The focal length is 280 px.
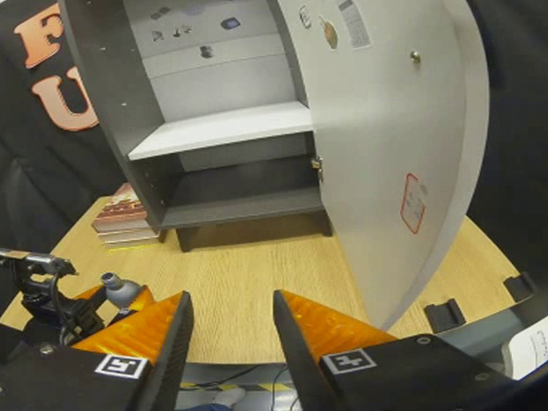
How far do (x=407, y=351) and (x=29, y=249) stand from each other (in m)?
1.357

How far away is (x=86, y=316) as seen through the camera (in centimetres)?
22.6

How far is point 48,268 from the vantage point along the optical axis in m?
0.187

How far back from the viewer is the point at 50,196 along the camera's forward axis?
2.523ft

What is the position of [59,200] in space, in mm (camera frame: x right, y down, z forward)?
(-804, -15, 803)

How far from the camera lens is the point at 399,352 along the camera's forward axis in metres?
0.071

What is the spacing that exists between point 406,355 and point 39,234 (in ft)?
4.138

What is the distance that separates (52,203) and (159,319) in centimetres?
103.8

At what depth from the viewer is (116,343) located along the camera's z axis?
0.266ft

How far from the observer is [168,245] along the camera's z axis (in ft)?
2.425

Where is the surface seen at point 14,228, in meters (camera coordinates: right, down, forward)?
(-1.049, 0.120, 0.725)

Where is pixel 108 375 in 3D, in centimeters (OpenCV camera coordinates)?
(-4.5, 5.9, 5.3)

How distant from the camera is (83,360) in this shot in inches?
2.20

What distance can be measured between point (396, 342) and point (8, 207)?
1.205m

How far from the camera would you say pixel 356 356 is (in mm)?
74

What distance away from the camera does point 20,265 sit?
0.184m
